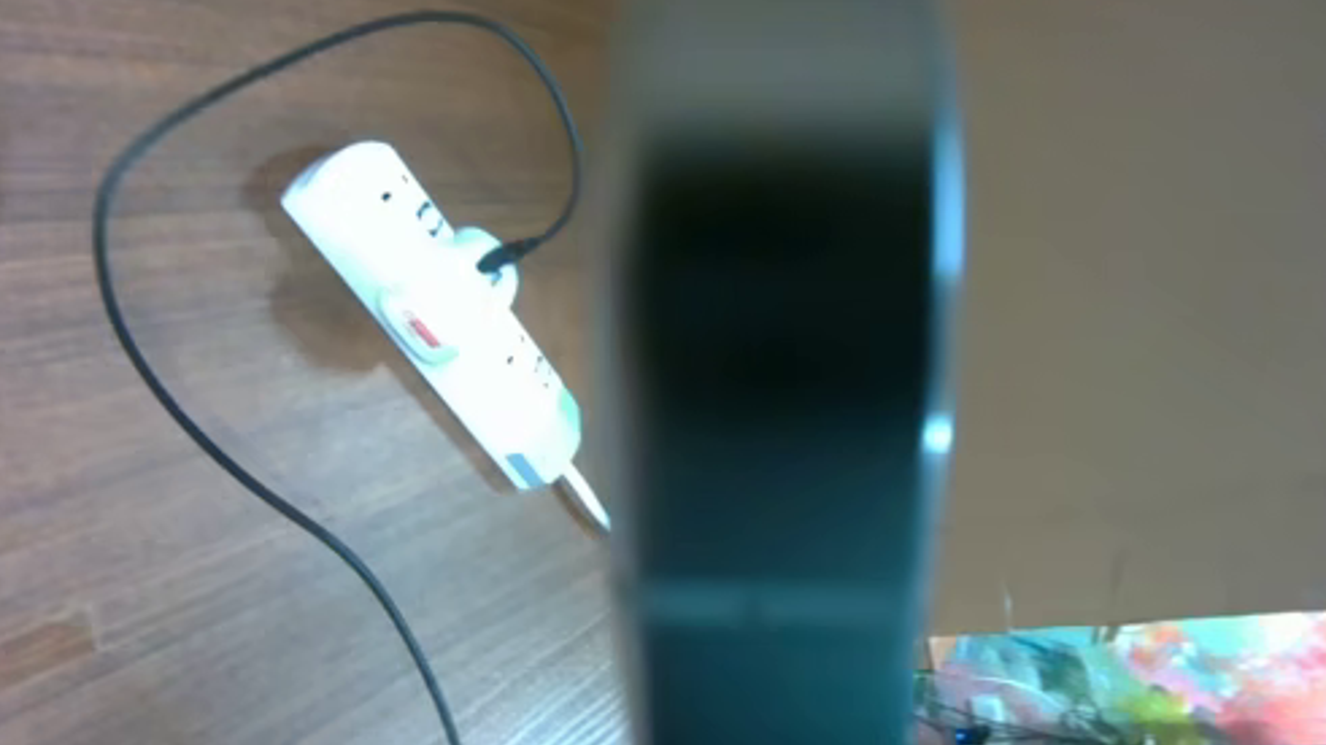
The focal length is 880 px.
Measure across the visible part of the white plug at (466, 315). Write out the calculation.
Actual size ≈ 20.5 cm
Edge pixels: (333, 155), (576, 448)
Apparent size = √((576 − 333)² + (448 − 155)²) = 381 px
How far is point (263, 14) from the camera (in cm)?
42.2
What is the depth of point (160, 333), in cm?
36.2
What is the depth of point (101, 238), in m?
0.347
